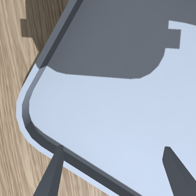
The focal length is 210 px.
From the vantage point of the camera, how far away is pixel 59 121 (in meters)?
0.20

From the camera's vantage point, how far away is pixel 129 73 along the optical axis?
0.19 meters

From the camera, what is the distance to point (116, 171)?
8.12 inches

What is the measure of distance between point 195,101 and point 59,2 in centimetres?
15.2

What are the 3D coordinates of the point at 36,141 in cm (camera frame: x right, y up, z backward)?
(-5.8, -4.1, -19.3)

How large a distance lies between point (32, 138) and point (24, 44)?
0.09m

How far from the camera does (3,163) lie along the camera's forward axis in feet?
0.72

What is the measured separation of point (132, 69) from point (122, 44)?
0.02 meters

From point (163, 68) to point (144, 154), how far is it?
0.276 ft

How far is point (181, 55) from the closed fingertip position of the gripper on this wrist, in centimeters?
11.5

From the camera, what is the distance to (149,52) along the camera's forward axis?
0.18 metres

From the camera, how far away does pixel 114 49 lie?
0.611 ft

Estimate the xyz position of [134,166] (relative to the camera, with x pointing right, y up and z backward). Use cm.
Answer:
(3.6, -6.8, -20.3)

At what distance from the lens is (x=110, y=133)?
200 millimetres

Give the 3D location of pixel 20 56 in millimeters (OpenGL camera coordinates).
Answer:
(-75, 40, -199)

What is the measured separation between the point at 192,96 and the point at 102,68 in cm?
8.6

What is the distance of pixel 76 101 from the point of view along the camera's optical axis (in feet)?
0.65

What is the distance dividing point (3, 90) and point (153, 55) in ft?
0.49

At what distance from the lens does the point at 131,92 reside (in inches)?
7.53
